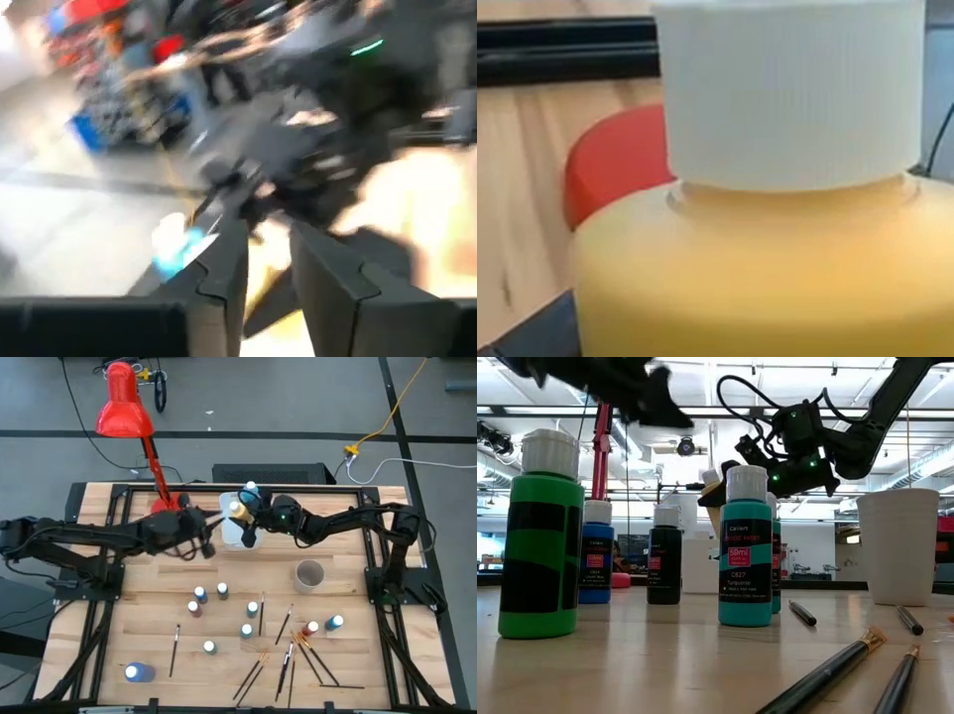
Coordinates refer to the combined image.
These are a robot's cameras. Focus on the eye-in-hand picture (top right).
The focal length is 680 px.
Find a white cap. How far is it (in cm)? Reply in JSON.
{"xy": [791, 42], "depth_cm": 6.5}
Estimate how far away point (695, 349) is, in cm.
6.5
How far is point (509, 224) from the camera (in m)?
0.355
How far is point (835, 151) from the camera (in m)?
0.069
